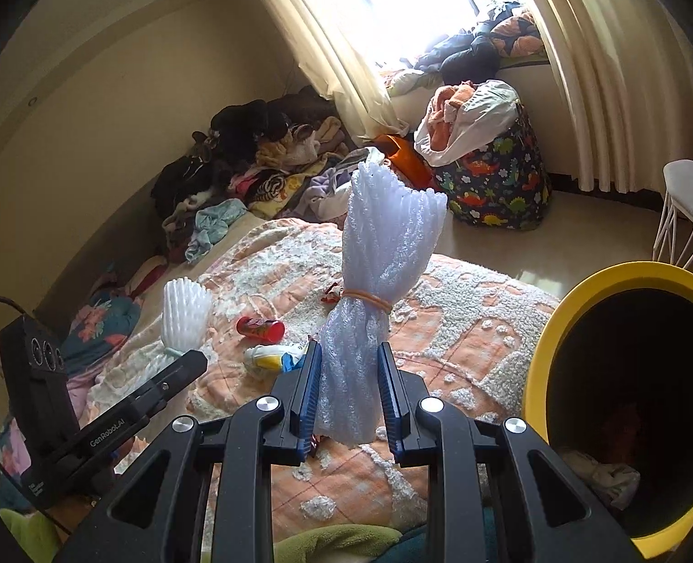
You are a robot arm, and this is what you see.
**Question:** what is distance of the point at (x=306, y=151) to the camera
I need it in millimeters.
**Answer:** around 1589 millimeters

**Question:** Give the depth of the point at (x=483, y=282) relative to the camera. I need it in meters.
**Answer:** around 0.297 meters

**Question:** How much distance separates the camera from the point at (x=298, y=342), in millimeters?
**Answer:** around 363 millimeters

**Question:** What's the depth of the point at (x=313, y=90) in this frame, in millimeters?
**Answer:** around 1679 millimeters

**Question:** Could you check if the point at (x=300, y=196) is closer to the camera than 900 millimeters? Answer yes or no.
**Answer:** no

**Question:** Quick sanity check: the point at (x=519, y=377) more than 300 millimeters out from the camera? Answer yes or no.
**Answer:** no

